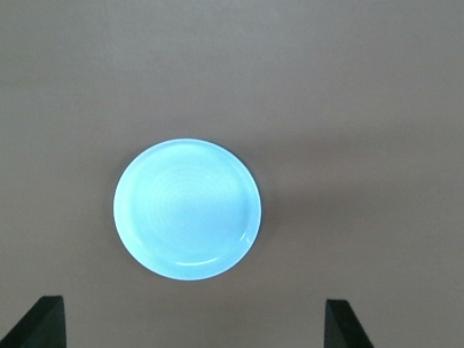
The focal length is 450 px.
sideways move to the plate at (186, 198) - Left 4 centimetres
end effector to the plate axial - 40 centimetres
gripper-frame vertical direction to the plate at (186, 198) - Down
